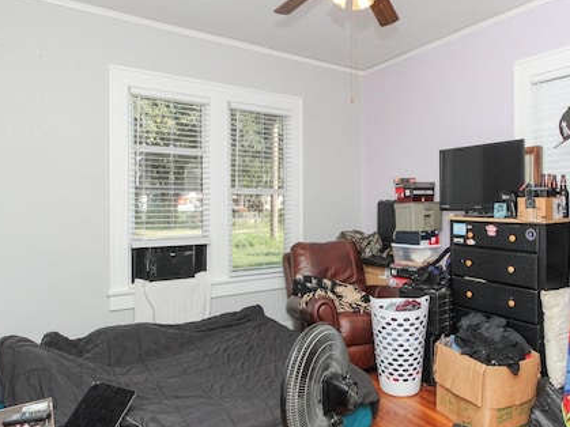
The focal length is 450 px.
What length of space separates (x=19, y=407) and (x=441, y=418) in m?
2.18

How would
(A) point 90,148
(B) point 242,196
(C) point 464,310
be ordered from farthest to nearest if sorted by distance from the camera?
(B) point 242,196, (A) point 90,148, (C) point 464,310

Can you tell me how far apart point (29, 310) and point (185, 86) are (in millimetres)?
2037

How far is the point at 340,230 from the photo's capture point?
4635mm

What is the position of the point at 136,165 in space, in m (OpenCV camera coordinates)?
(-1.15, -0.37, 3.76)

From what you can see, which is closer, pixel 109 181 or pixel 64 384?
pixel 64 384

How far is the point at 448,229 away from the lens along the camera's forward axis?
373 centimetres

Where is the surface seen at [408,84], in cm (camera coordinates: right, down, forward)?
(117, -120, 417)

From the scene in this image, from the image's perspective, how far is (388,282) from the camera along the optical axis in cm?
385

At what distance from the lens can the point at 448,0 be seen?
3097 mm

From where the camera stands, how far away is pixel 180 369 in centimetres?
274

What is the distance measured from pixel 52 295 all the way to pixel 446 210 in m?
3.00

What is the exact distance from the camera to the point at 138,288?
365 cm

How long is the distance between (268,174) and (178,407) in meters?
2.49

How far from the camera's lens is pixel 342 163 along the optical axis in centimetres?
467

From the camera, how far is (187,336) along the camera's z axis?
125 inches

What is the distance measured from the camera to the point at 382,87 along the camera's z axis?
451 centimetres

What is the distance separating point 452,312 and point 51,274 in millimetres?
2867

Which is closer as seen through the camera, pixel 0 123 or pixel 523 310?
pixel 523 310

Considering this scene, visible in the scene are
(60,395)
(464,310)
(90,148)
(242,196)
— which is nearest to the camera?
(60,395)

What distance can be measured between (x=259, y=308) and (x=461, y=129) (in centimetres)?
222

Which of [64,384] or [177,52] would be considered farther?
[177,52]

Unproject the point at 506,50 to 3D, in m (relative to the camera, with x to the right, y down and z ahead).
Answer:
(1.67, -1.22, 3.25)
